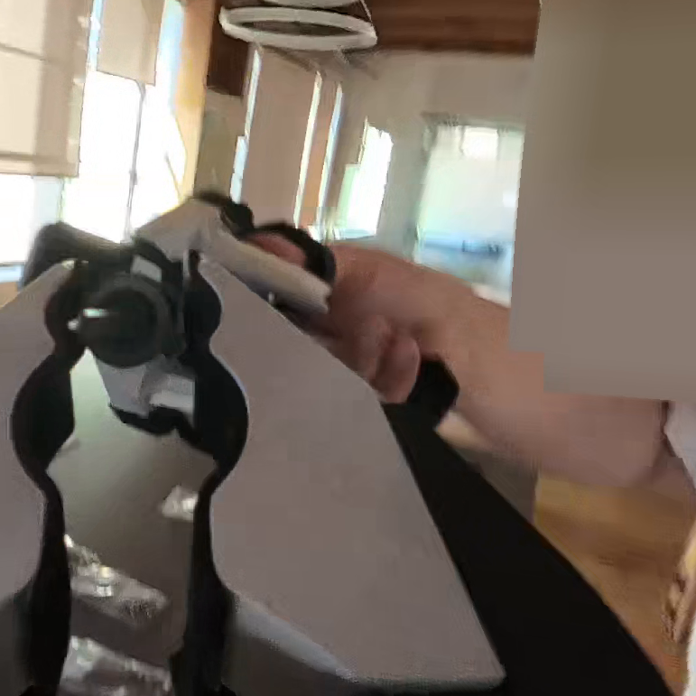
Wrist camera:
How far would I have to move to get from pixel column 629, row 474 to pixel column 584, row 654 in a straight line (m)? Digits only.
0.382
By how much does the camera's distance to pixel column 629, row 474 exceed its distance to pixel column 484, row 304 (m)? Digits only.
0.087
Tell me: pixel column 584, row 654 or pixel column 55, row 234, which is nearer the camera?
pixel column 584, row 654
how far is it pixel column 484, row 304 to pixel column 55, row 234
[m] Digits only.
0.195
